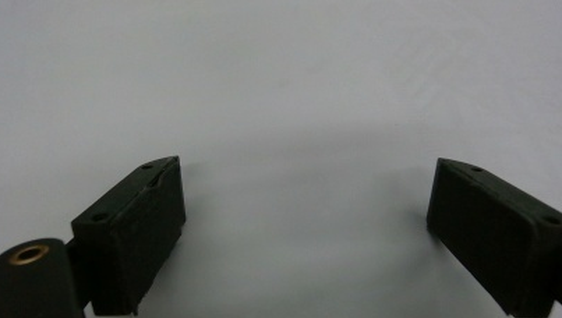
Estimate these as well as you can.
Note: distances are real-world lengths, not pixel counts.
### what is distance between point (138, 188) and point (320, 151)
approximately 0.072 m

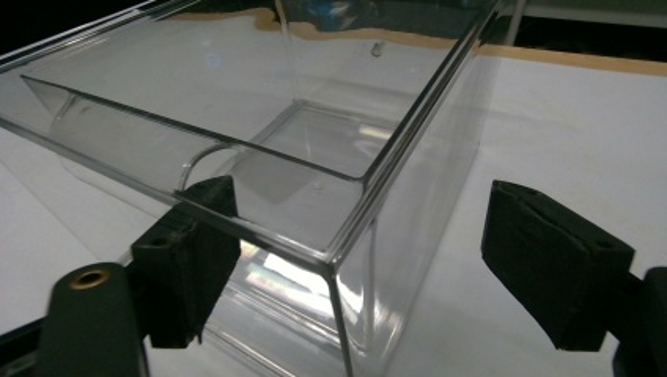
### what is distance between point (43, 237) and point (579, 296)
approximately 0.273 m

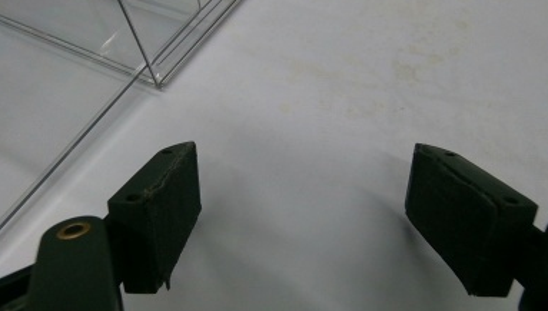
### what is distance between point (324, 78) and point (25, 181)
approximately 0.128 m

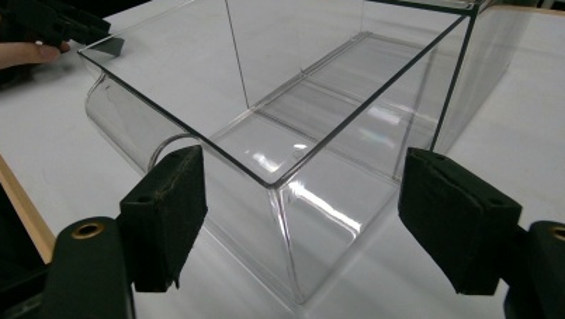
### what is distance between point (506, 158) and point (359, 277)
approximately 0.137 m

